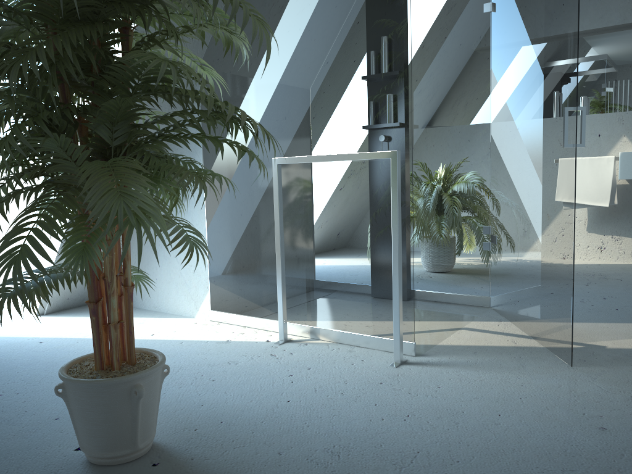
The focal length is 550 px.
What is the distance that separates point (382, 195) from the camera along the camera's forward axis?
2330 mm

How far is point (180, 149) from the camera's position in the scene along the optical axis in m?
3.02

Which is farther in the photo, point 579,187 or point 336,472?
point 579,187

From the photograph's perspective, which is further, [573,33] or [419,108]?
[419,108]

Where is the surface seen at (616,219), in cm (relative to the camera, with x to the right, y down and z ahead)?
(248, -15, 452)

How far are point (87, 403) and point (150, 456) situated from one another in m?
0.25

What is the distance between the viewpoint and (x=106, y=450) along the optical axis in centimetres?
147

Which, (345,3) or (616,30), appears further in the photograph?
(616,30)

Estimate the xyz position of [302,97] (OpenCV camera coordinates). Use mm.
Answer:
(-61, -642, 2515)

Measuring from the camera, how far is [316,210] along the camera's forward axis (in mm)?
2536

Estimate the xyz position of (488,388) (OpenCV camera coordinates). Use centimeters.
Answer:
(61, 54, 195)

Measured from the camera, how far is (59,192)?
139 centimetres

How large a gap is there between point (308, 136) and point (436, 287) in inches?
52.9

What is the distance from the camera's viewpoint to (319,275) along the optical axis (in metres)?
2.56

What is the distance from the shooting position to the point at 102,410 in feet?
4.72

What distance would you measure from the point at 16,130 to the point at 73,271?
34 cm

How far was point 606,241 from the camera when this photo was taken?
180 inches

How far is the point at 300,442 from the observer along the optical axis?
159cm

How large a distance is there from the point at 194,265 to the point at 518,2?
212cm

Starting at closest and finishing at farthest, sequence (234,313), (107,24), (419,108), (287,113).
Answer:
(107,24)
(287,113)
(234,313)
(419,108)

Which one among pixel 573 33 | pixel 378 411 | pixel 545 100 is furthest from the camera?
pixel 545 100

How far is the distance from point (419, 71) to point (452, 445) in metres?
2.31

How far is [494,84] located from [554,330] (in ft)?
4.55
